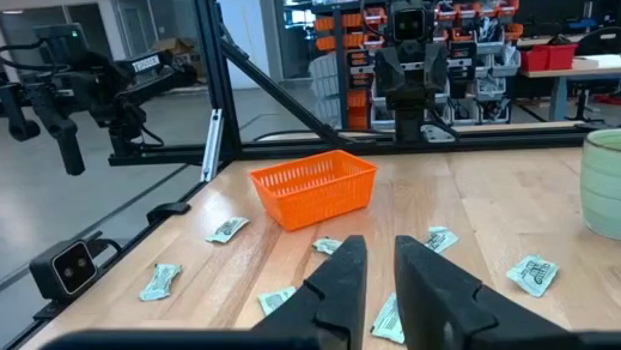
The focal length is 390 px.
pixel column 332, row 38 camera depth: 2.63 m
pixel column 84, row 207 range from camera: 2.80 m
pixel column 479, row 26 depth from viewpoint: 2.02 m
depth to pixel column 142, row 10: 4.48 m
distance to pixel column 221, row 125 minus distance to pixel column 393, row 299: 0.42 m
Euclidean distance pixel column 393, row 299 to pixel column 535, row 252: 0.17 m
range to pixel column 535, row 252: 0.39 m
